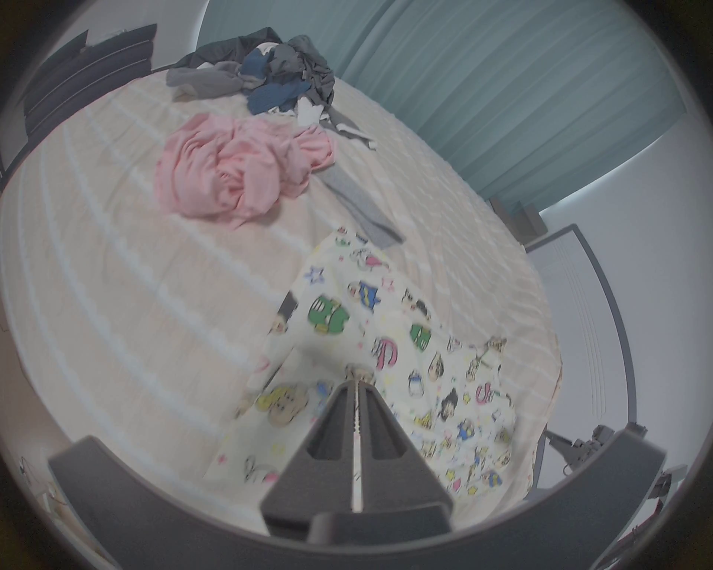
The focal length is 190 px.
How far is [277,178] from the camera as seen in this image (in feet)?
0.685

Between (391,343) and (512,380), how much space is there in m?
0.481

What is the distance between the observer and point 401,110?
3.107 feet

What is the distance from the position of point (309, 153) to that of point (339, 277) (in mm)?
230

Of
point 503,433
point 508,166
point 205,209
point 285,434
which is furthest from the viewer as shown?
point 508,166

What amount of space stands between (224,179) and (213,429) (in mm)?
265

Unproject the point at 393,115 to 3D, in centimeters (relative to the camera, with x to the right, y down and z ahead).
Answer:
(19.6, -89.7, 79.6)

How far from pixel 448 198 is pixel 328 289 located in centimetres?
65.4

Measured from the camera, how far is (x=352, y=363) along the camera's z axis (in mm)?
217

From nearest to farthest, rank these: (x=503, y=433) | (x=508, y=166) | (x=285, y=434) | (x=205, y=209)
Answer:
(x=285, y=434)
(x=205, y=209)
(x=503, y=433)
(x=508, y=166)

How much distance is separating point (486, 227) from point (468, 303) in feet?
1.839

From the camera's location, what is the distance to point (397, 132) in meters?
0.679

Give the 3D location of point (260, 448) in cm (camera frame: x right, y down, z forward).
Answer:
(-9.4, 16.1, 14.1)

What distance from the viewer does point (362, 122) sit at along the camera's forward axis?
55.2cm

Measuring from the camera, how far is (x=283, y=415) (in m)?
0.165

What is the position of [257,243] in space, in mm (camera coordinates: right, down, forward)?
(-129, -54, 231)

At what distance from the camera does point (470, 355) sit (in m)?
0.345

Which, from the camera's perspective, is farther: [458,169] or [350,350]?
[458,169]

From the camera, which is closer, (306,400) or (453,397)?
(306,400)

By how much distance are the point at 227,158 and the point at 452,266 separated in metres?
0.497

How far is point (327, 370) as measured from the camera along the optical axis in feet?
0.657

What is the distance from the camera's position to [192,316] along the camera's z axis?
0.539ft
